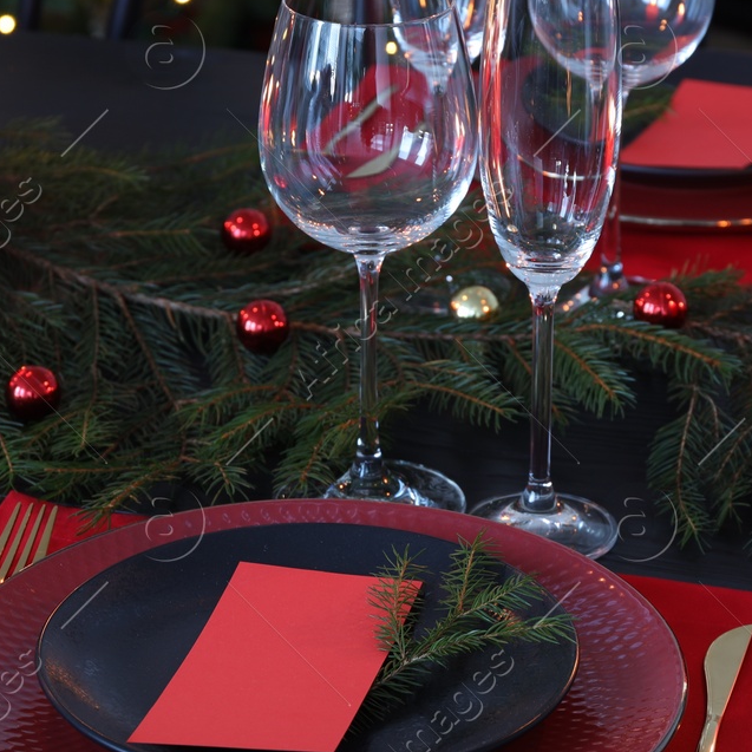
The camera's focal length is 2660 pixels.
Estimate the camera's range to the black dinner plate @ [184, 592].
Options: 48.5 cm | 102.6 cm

102.6 cm

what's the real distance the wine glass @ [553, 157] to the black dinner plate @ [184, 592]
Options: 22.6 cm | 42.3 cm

22.6 cm

